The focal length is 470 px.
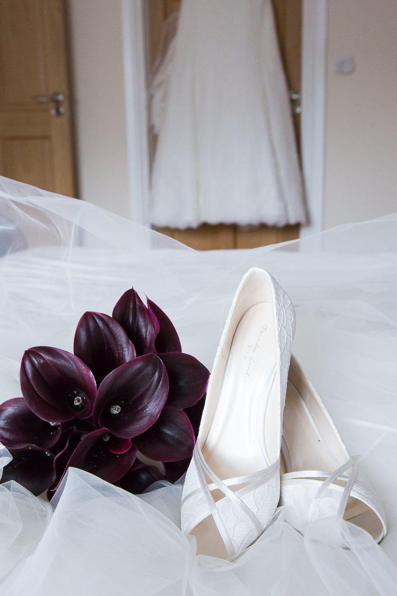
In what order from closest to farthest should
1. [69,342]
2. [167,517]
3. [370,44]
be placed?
[167,517] < [69,342] < [370,44]

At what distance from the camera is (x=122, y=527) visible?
0.34 meters

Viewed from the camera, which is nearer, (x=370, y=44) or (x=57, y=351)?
(x=57, y=351)

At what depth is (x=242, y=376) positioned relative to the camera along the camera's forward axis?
0.54m

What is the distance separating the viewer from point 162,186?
106 inches

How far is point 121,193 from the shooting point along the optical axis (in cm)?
297

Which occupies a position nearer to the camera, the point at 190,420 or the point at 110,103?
the point at 190,420

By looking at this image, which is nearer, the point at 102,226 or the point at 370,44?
the point at 102,226

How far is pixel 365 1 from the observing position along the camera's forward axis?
2.55 metres

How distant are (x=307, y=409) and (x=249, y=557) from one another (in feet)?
0.59

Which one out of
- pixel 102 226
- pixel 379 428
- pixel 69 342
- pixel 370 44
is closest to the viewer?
pixel 379 428

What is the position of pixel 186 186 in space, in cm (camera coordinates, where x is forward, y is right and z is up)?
(267, -7, 62)

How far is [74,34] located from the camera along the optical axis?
9.23 ft

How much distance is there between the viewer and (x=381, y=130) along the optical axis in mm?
2680

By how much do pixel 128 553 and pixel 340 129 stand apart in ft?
9.10

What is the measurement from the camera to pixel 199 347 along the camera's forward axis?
2.04 feet

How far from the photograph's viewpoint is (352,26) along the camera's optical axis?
258 cm

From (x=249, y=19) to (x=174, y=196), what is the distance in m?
1.00

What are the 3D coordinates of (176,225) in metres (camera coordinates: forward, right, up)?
(2.72, -0.12, 0.42)

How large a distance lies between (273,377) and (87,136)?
109 inches

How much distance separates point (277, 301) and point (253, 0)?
258 centimetres

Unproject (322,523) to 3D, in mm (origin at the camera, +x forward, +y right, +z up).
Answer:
(344, 90, -164)

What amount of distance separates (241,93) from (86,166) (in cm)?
106
